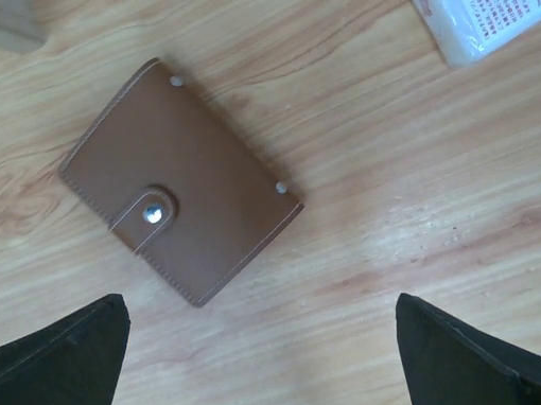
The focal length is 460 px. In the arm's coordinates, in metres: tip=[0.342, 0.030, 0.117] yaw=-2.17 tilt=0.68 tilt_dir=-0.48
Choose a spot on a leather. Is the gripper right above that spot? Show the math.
Leather: pixel (158, 154)
Spot straight below the gripper: (271, 246)
Gap right in the image ≈ -0.055 m
Gap up in the image ≈ 0.050 m
Image right, in the arm's axes = (cos(yaw), sin(yaw)) = (cos(-2.17), sin(-2.17)) = (-0.564, -0.826)
Image up, in the arm's axes = (-sin(yaw), cos(yaw)) = (0.826, -0.564)
Move = gap right · image right + gap up · image up = -0.055 · (-0.564, -0.826) + 0.050 · (0.826, -0.564) = (0.072, 0.017) m
Target = tip + move = (0.342, 0.030) + (0.072, 0.017) = (0.414, 0.047) m
Distance to move = √(0.072² + 0.017²) = 0.074 m
Lined up (within 0.02 m)? 0.074 ≥ 0.02, so no
